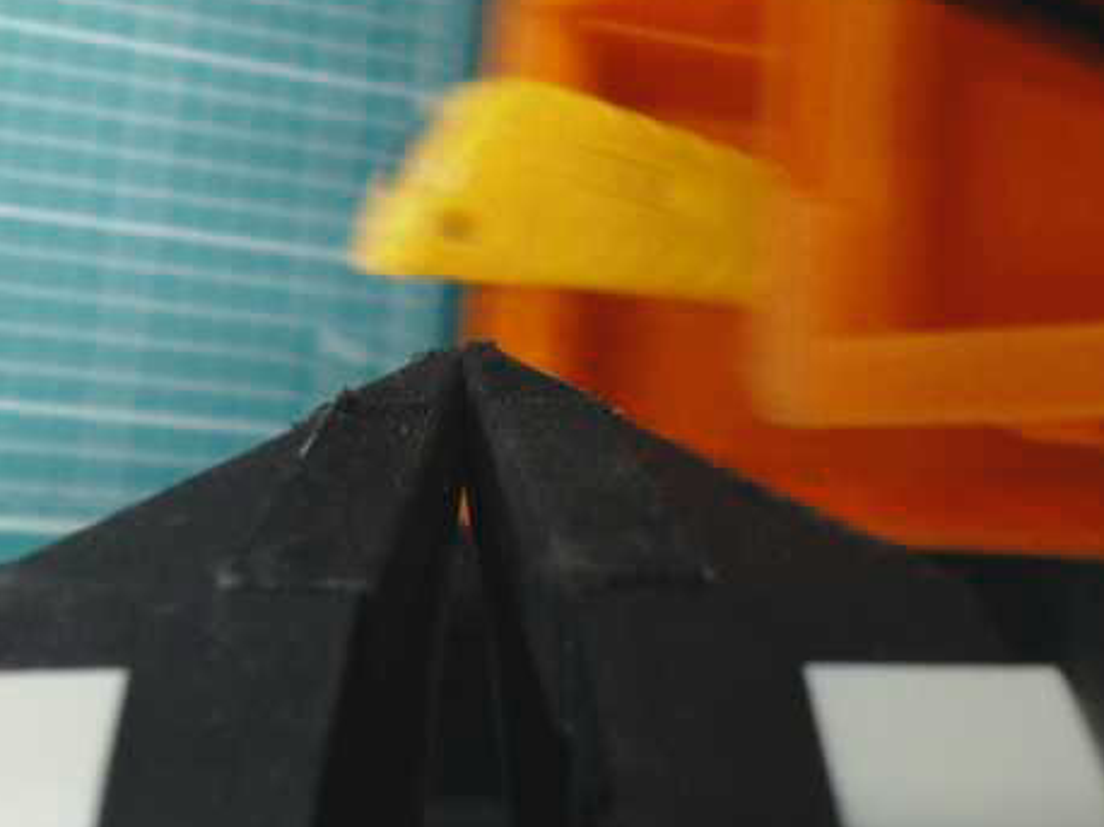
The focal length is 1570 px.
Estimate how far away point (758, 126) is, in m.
0.31
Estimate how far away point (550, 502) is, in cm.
10.3
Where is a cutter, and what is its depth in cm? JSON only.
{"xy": [567, 194], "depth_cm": 25.6}
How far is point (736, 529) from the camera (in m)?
0.10
